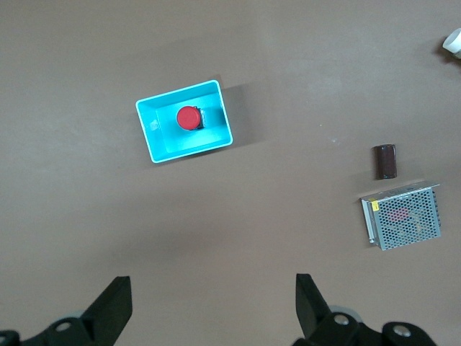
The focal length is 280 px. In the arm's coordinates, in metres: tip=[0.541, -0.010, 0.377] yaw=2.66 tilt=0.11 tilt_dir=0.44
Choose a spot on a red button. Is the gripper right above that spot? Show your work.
Red button: pixel (189, 117)
Where the gripper would land: (240, 173)
Gap right in the picture ≈ -0.078 m
Gap up in the picture ≈ 0.106 m
Picture right, in the arm's axes = (cos(yaw), sin(yaw)) = (cos(2.66), sin(2.66)) = (-0.886, 0.463)
Picture up, in the arm's axes = (-sin(yaw), cos(yaw)) = (-0.463, -0.886)
Move = gap right × picture right + gap up × picture up = -0.078 × (-0.886, 0.463) + 0.106 × (-0.463, -0.886) = (0.020, -0.130) m
New position = tip + move = (0.541, -0.010) + (0.020, -0.130) = (0.561, -0.140) m
Length of the move = √(0.020² + (-0.130)²) = 0.132 m
Lined up (within 0.02 m)? 0.132 ≥ 0.02, so no
